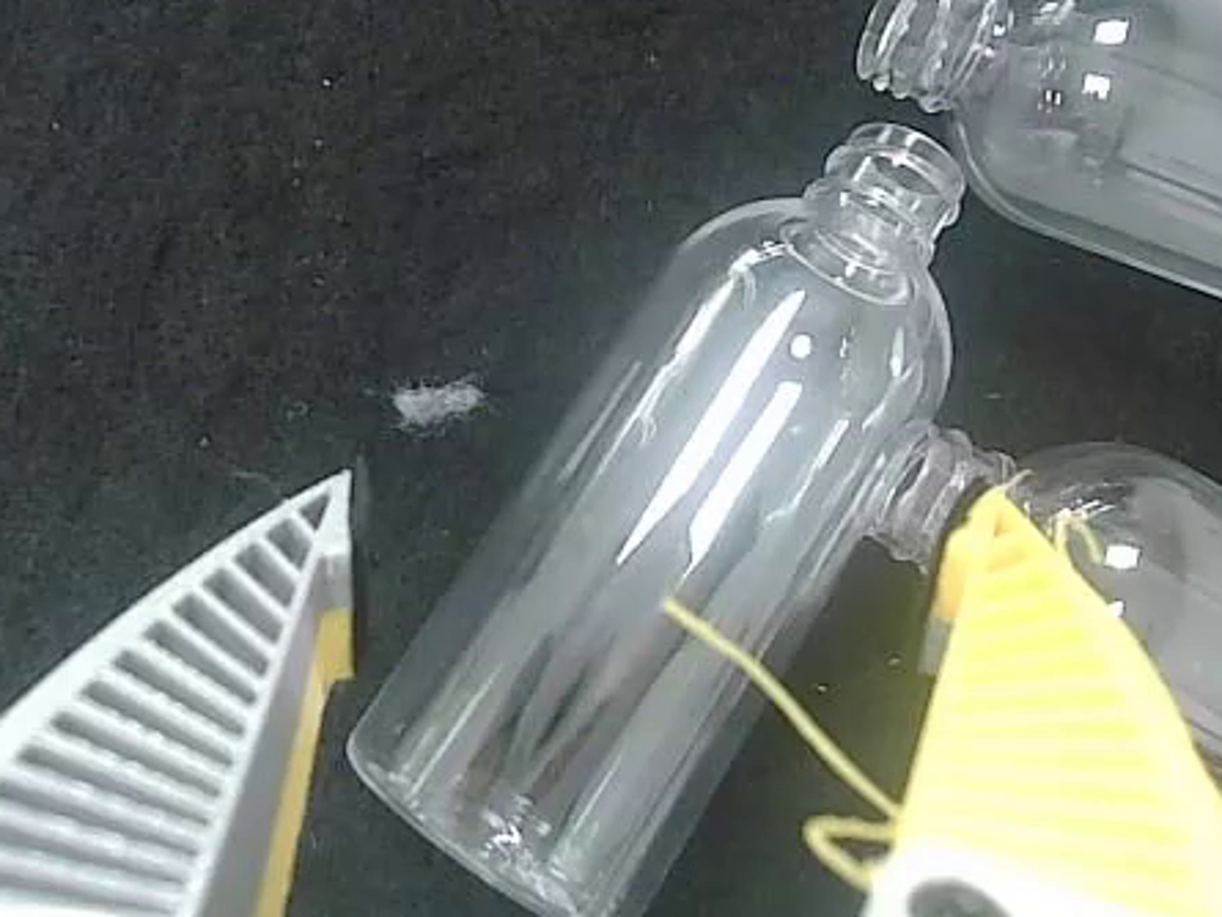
The span of the bottle near [553, 731] from edge to edge is 4.0 cm.
The estimated length of the bottle near [553, 731] is 10.8 cm.
The camera is separated from the bottle near [553, 731] by 15.3 cm.
